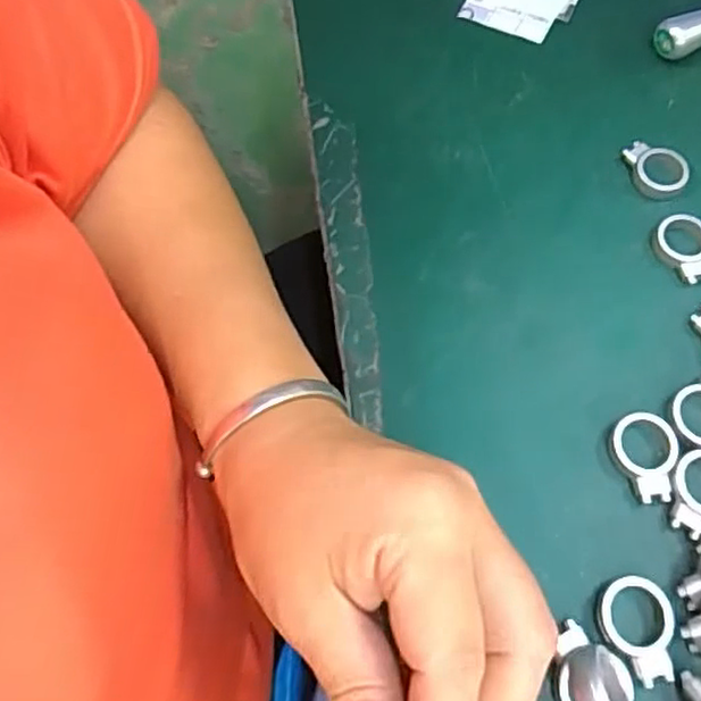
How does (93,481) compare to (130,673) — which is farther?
(130,673)

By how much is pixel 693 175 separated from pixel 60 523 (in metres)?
0.309

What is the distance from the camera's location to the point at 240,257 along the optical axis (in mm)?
284

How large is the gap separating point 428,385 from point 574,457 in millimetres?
68

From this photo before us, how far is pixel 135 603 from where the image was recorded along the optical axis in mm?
249

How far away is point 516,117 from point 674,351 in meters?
0.147

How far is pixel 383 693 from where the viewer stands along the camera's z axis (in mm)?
210

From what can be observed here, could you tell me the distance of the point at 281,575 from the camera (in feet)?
0.713

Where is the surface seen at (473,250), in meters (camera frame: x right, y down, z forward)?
(0.061, -0.050, 0.337)

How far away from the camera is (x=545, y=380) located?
0.310 meters

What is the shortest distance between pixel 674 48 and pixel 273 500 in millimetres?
311

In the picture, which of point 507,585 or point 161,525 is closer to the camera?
point 507,585

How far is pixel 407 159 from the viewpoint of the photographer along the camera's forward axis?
1.187 ft

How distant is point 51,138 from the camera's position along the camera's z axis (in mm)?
235

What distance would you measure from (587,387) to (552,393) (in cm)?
1.5

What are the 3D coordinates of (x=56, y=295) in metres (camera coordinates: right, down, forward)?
(-0.084, -0.018, 0.214)

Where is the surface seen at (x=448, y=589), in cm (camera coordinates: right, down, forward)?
(2.7, 6.0, 19.7)

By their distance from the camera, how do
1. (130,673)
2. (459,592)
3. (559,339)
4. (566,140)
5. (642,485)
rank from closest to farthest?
(459,592) < (130,673) < (642,485) < (559,339) < (566,140)

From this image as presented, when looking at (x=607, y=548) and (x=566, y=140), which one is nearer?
(x=607, y=548)

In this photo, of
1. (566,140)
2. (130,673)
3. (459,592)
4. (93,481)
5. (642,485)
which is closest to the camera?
(459,592)

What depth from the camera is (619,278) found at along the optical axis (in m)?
0.325

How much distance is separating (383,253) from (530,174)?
88 millimetres

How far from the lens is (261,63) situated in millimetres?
1409
